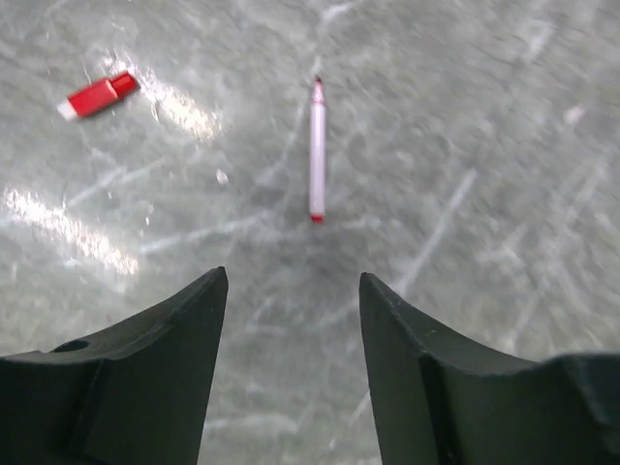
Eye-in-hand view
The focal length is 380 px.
Question: Estimate the distance between the camera and the white pen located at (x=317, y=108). Report lengths in cm. Roughly is fine. Digits only.
Answer: 23

Question: Estimate the distance between the camera and the red cap located at (x=123, y=84). Report lengths in cm. Roughly is fine. Digits only.
Answer: 20

Question: Check: the red cap located at (x=123, y=84) lies to the left of the end effector? Write 1 for yes and 0 for no.
Answer: 1

